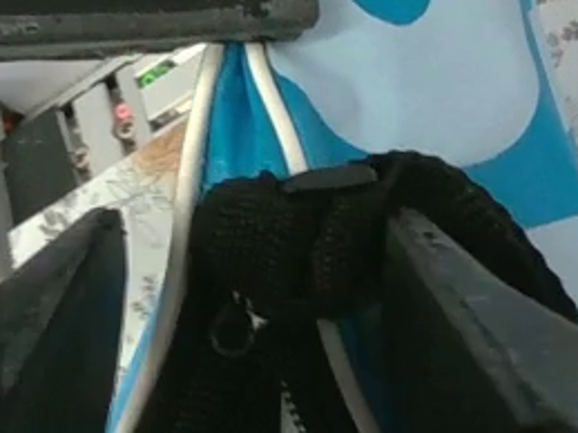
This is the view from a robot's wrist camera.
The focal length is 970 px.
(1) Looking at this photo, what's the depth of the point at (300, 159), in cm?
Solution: The camera is 14.5 cm from the point at (300, 159).
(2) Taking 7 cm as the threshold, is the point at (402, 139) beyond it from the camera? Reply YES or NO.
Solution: YES
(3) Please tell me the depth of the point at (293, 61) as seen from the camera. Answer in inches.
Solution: Estimated at 6.1 in.
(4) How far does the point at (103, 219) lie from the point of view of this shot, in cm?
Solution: I'd say 13.7 cm.
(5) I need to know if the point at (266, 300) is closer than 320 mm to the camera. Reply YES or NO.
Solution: YES
